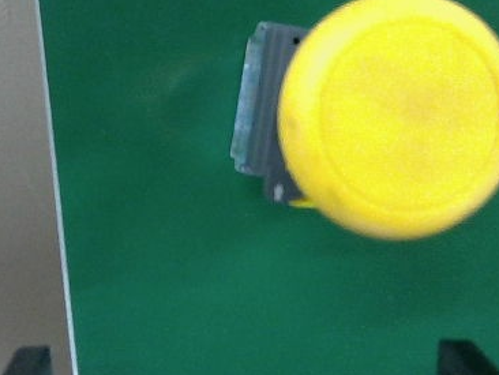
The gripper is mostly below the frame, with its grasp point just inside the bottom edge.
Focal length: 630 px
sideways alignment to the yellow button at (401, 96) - 31 mm to the right
